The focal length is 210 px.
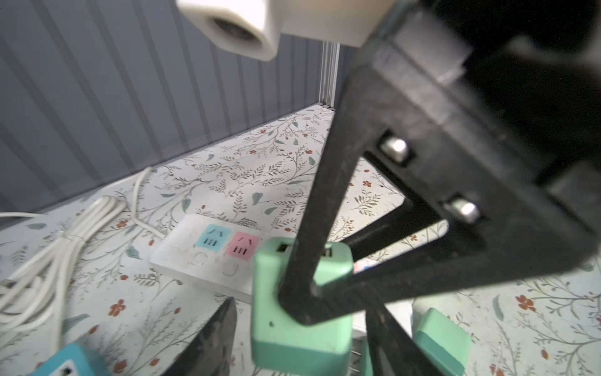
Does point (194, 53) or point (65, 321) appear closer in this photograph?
point (65, 321)

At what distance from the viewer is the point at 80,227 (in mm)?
285

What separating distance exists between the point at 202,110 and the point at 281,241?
0.488 meters

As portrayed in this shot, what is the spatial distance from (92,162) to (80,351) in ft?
1.092

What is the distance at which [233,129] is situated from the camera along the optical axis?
22.34 inches

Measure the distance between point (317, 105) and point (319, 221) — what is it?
67.4cm

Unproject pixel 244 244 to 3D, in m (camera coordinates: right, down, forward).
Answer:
(-0.071, 0.067, 0.267)

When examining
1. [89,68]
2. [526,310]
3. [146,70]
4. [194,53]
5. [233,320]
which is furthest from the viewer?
[194,53]

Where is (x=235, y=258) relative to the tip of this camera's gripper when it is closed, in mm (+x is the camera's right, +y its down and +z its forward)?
(-78, 28, 158)

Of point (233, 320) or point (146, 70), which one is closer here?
point (233, 320)

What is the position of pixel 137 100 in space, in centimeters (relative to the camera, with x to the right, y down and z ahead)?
(-30.6, -15.3, 39.5)

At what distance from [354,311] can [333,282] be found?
0.010 metres

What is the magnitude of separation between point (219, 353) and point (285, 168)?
373mm

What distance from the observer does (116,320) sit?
0.759 feet

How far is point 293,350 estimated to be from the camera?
0.080 m

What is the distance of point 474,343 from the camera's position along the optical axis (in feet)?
0.727

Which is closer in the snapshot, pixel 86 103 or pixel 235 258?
pixel 235 258

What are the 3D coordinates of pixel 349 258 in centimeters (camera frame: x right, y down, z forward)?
(1.9, 2.5, 8.2)

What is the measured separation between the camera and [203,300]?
0.248 metres

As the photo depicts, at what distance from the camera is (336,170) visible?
55 millimetres

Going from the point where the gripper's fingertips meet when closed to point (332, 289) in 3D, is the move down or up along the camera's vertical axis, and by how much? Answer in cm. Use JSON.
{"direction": "up", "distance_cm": 1.9}

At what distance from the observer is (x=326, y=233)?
2.51 inches

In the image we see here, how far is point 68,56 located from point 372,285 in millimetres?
494

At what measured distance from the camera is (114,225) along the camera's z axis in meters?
0.324

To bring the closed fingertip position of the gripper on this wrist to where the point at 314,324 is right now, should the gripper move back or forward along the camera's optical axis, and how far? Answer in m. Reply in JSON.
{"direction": "back", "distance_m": 0.020}

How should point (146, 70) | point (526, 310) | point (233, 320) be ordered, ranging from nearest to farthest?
point (233, 320), point (526, 310), point (146, 70)

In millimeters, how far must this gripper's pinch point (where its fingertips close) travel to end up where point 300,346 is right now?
15
